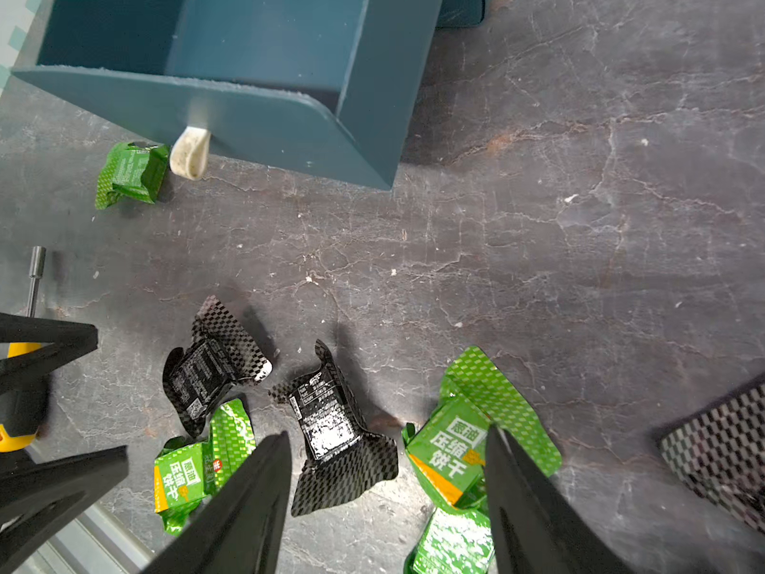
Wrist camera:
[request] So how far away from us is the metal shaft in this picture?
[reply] Around 0.331 m
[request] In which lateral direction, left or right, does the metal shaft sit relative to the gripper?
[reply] Left
